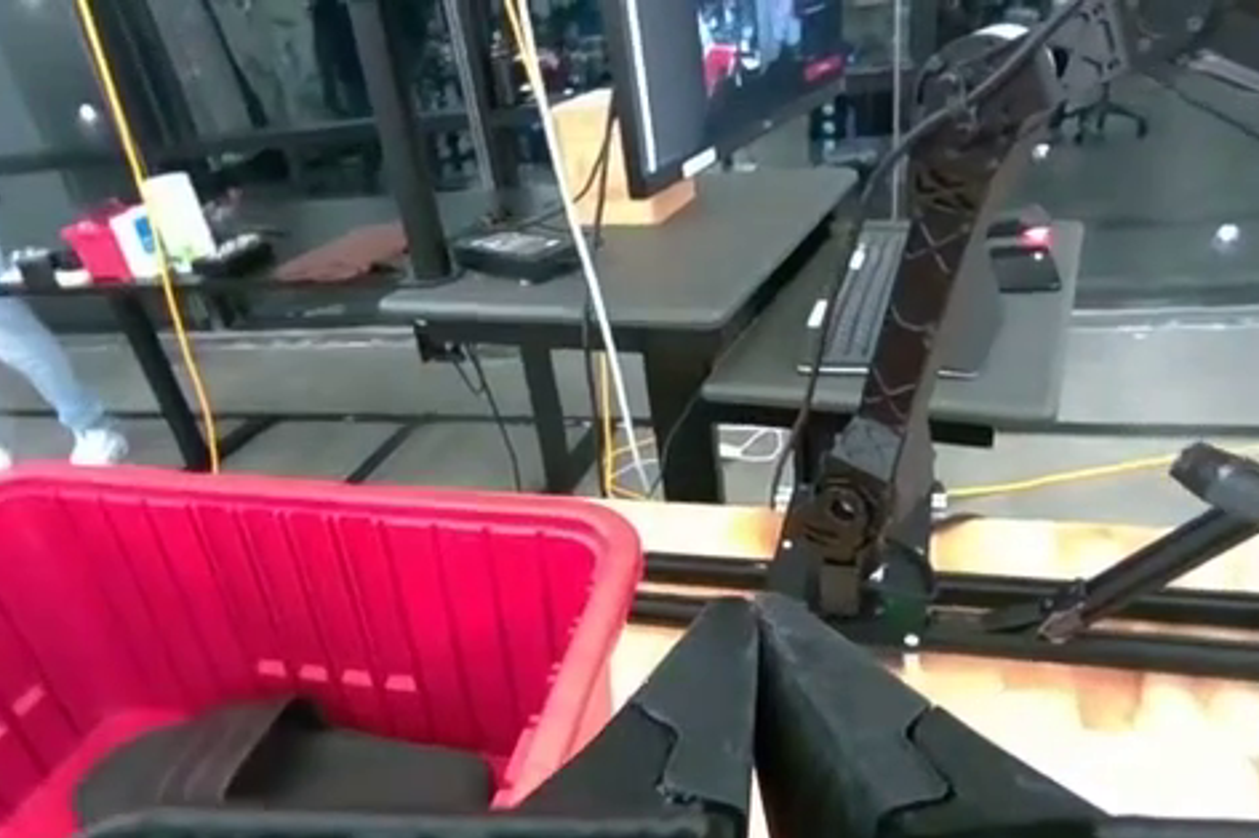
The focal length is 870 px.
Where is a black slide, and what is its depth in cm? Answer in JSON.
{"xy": [254, 756], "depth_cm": 51.8}
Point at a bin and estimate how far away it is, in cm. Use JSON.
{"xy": [94, 601], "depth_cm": 58.6}
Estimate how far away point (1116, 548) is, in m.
0.72
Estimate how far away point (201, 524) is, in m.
0.53
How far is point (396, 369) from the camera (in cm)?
359.8
